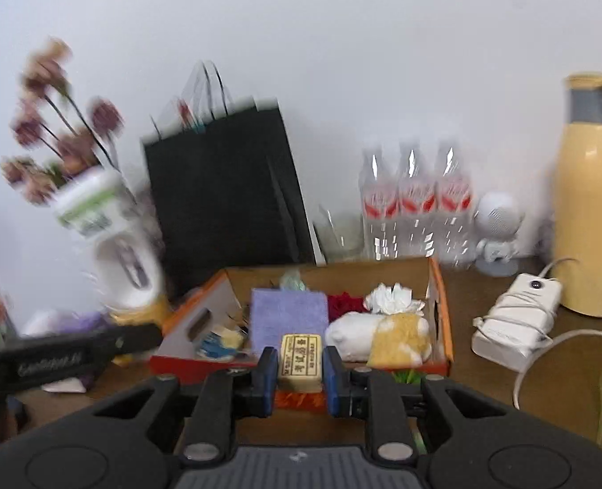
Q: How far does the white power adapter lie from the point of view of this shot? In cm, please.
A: 30.0 centimeters
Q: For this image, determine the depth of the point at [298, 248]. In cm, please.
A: 55.5 centimeters
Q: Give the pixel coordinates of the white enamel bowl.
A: I don't see any white enamel bowl in this image.
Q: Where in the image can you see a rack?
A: I can't tell, because I don't see any rack.
